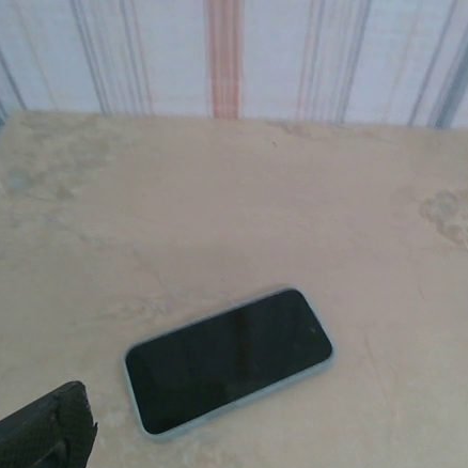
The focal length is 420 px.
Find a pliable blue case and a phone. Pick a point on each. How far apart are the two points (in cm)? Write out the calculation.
Pliable blue case: at (184, 427), depth ≈ 28.6 cm
Phone: at (224, 360), depth ≈ 30.9 cm
Offset in the image plane ≈ 4.8 cm
Depth offset = 30.9 − 28.6 = 2.3 cm
Total distance = √(offset in the image plane² + depth offset²) = √(4.8² + 2.3²) = 5.3 cm
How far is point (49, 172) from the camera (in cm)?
42.1
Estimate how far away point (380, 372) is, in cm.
32.4
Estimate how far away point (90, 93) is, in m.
0.465
